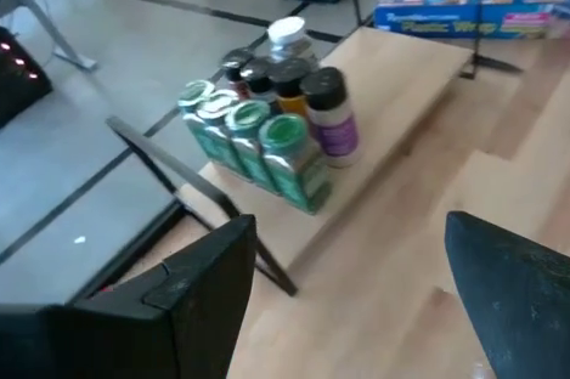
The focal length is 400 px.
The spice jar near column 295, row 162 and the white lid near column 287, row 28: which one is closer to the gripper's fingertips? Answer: the spice jar
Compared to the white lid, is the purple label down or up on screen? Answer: down
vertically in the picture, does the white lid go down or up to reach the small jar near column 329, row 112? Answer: down
